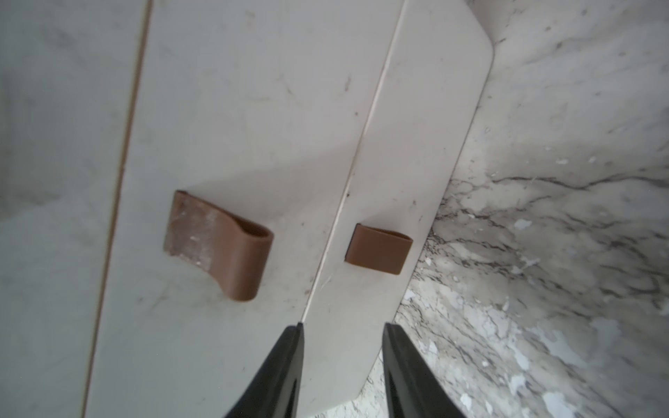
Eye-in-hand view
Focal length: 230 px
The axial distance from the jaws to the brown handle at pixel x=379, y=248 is 0.04 m.
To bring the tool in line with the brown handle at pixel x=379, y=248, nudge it right.
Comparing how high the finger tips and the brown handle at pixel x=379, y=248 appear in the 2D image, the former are lower.
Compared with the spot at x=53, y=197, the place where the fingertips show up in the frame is lower.
